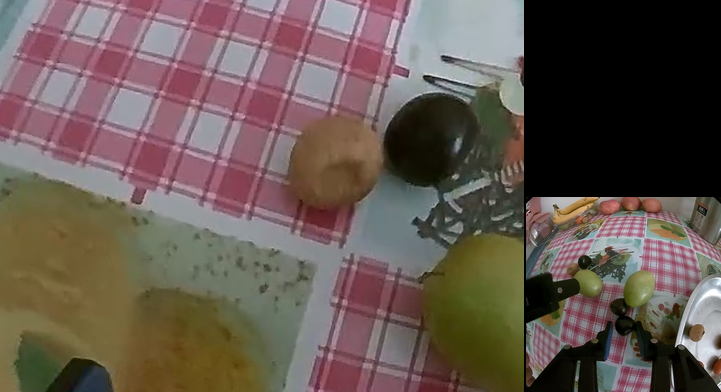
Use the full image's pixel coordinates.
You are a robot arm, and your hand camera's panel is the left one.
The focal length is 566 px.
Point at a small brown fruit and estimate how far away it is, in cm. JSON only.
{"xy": [334, 160], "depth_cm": 14.9}
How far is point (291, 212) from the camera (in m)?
0.16
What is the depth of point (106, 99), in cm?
16.4
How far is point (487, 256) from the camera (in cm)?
13.7
